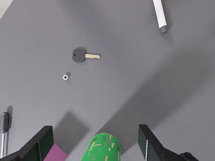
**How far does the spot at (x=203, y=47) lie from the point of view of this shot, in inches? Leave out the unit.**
8.1

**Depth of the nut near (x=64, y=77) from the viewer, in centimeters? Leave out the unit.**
23.9

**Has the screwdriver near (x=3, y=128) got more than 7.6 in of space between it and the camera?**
yes

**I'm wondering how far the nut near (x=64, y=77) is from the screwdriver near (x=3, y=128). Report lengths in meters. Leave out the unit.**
0.180

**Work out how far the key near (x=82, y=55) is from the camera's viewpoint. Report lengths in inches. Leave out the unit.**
9.2

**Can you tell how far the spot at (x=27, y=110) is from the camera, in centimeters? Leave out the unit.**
25.5

